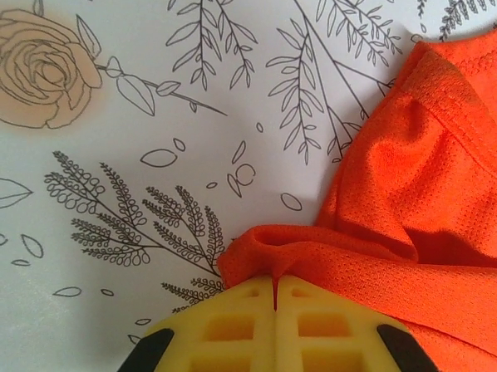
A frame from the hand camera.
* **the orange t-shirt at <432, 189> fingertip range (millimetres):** 59
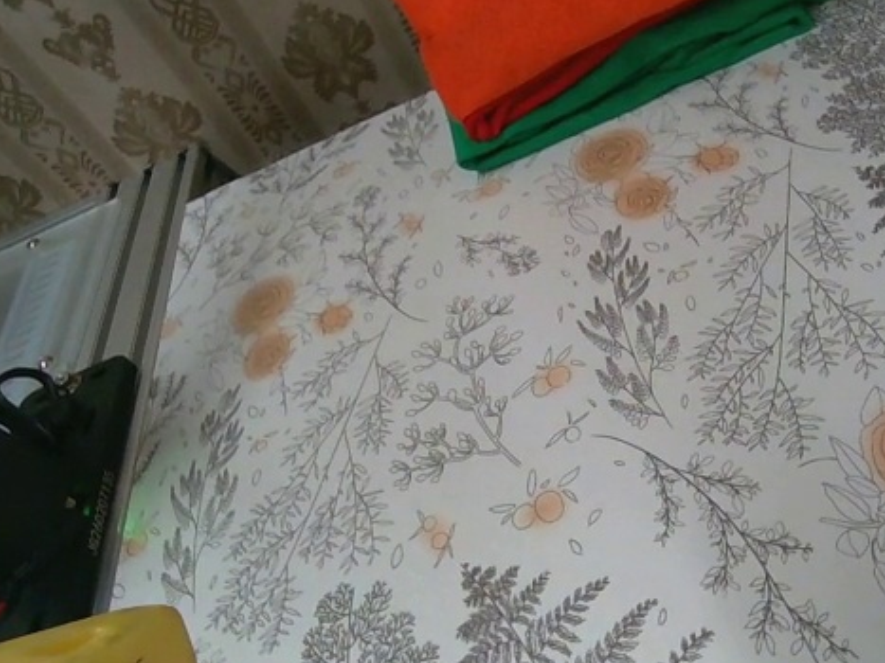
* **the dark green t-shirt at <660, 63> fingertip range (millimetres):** 357
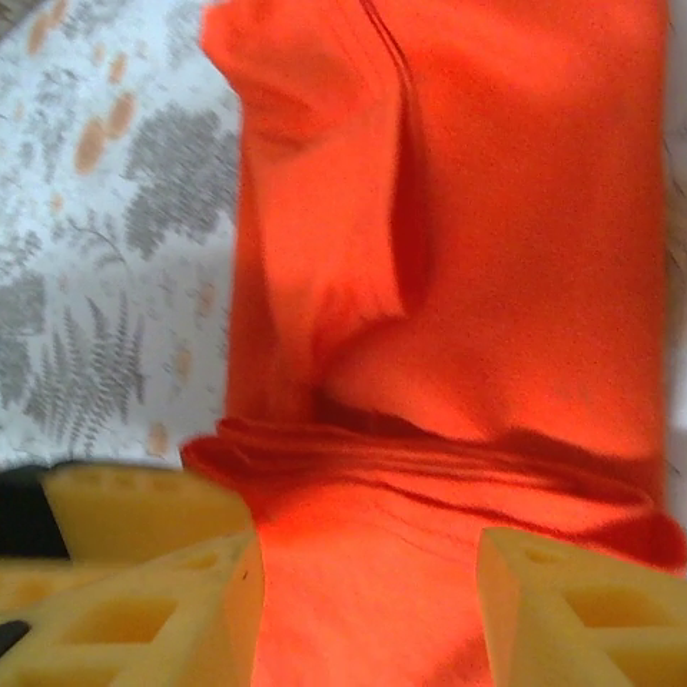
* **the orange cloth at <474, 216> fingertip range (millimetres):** 112
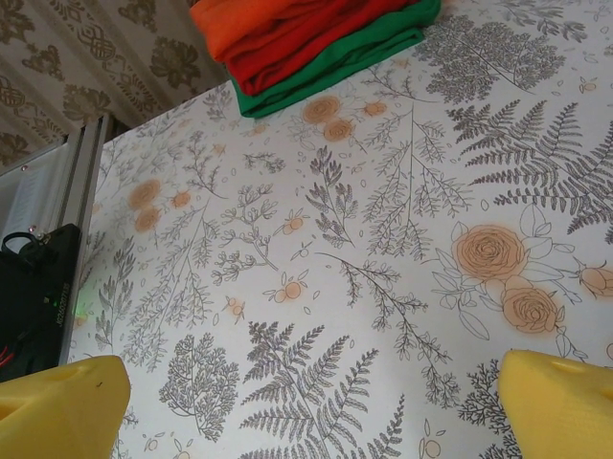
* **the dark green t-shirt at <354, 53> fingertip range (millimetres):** 356
